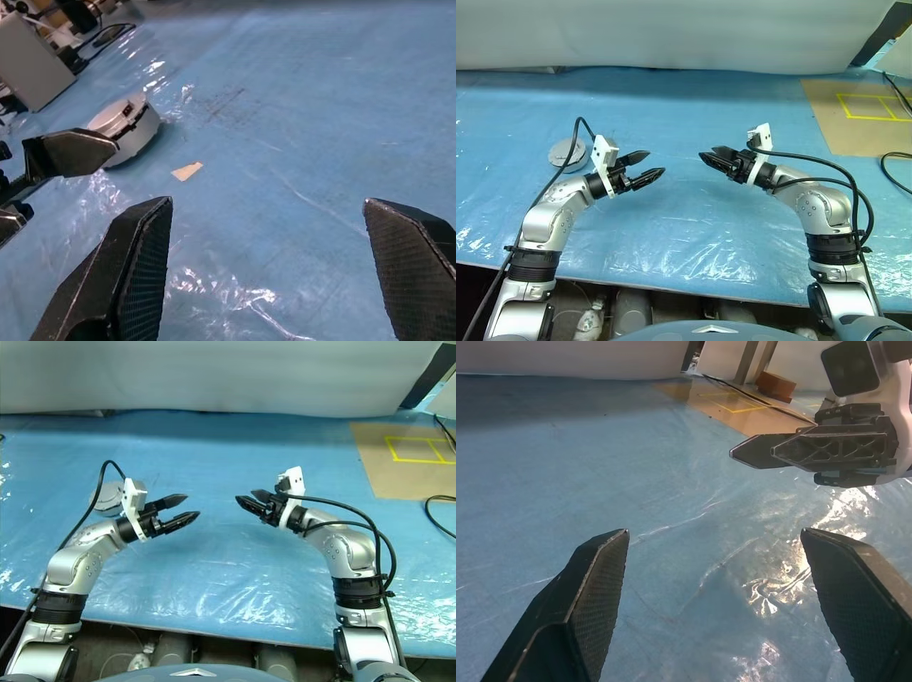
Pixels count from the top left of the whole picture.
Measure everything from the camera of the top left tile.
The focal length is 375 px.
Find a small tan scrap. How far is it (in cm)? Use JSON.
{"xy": [184, 170], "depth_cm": 34.6}
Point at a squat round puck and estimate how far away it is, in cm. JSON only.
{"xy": [126, 127], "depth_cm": 39.1}
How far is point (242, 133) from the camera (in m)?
0.345
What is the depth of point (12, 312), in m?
0.320
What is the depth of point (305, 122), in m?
0.311
